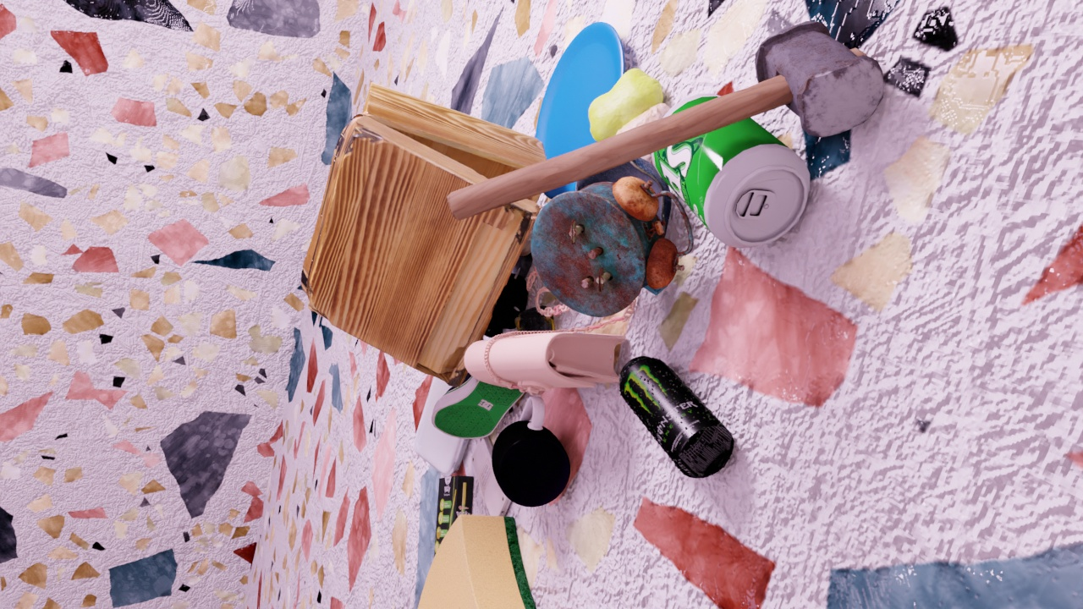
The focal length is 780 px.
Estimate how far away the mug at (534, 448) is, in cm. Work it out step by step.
Edge pixels: (531, 395), (530, 507)
True size across the view ≈ 13.0 cm
Apparent size = √((531 − 530)² + (507 − 395)²) = 112 px
Distance from the camera = focal length × true size ÷ apparent size = 780 × 13.0 ÷ 112 = 90.5 cm
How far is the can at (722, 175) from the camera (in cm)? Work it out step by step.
Edge pixels: (693, 137), (783, 235)
True size across the view ≈ 11.1 cm
Apparent size = √((783 − 693)² + (235 − 137)²) = 133 px
Distance from the camera = focal length × true size ÷ apparent size = 780 × 11.1 ÷ 133 = 65.1 cm
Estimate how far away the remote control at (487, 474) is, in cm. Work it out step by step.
Edge pixels: (477, 439), (501, 515)
True size across the view ≈ 11.1 cm
Apparent size = √((501 − 477)² + (515 − 439)²) = 80 px
Distance from the camera = focal length × true size ÷ apparent size = 780 × 11.1 ÷ 80 = 108.2 cm
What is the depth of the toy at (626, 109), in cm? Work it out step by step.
Edge pixels: (587, 115), (661, 86)
True size across the view ≈ 8.6 cm
Apparent size = √((661 − 587)² + (115 − 86)²) = 79 px
Distance from the camera = focal length × true size ÷ apparent size = 780 × 8.6 ÷ 79 = 84.9 cm
